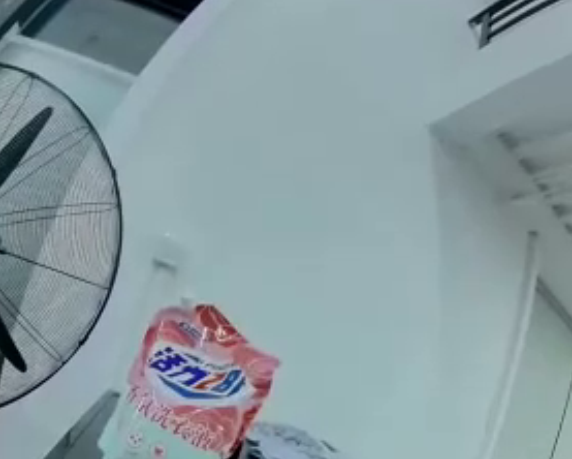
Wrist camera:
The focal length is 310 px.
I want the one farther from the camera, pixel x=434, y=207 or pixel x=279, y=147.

pixel x=434, y=207

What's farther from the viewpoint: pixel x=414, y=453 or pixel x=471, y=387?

pixel x=471, y=387

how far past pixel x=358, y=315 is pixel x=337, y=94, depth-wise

22 centimetres

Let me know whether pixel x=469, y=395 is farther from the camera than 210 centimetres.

no

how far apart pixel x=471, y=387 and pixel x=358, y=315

86 centimetres

